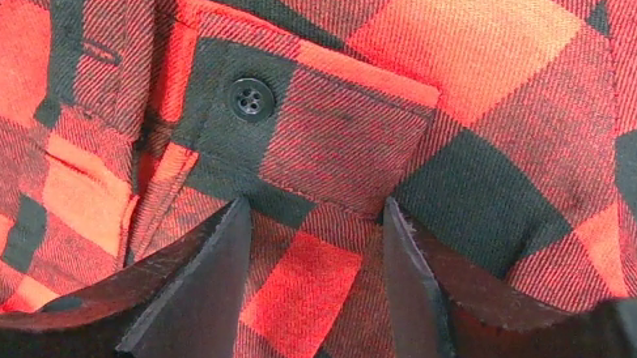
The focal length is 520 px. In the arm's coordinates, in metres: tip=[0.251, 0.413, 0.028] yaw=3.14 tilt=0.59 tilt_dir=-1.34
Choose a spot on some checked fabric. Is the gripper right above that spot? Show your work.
Checked fabric: at (488, 25)
Where the gripper would land: (314, 211)
Error right in the image ≈ 0.045 m
Error up in the image ≈ 0.053 m
Image right, in the arm's axes = (cos(yaw), sin(yaw)) = (cos(3.14), sin(3.14)) = (-1.000, 0.002)
Image up, in the arm's axes = (-sin(yaw), cos(yaw)) = (-0.002, -1.000)
Move = error right × image right + error up × image up = 0.045 × (-1.000, 0.002) + 0.053 × (-0.002, -1.000) = (-0.045, -0.053) m
Goal = tip + move = (0.251, 0.413) + (-0.045, -0.053) = (0.206, 0.360) m
Length of the move = √((-0.045)² + (-0.053)²) = 0.070 m
Lined up (within 0.02 m)? 0.070 ≥ 0.02, so no
